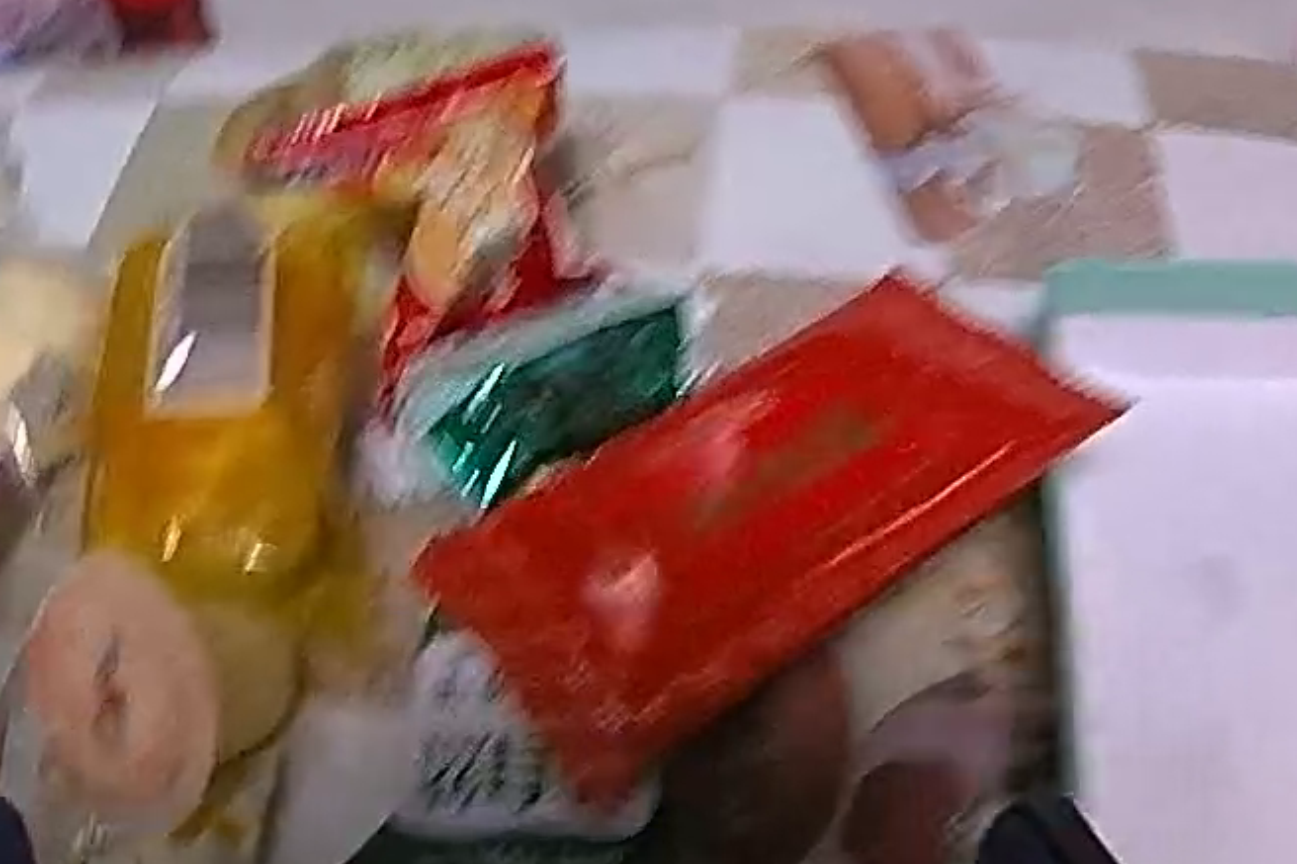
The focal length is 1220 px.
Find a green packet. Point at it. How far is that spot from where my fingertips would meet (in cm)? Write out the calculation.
Where the fingertips would meet: at (502, 788), depth: about 12.9 cm
Green packet: at (489, 809), depth: about 17.9 cm
Ahead = object depth - fingertip depth = 17.9 - 12.9 = 5.0 cm
Right of the fingertips: about -0.2 cm
Down from the fingertips: about 1.7 cm
Total distance = sqrt(ahead^2 + right^2 + down^2) = sqrt(5.0^2 + (-0.2)^2 + 1.7^2) = 5.3 cm
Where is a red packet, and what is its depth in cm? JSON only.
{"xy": [653, 578], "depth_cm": 18.9}
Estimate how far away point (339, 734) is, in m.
0.221
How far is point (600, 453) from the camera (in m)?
0.211
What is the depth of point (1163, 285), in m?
0.232
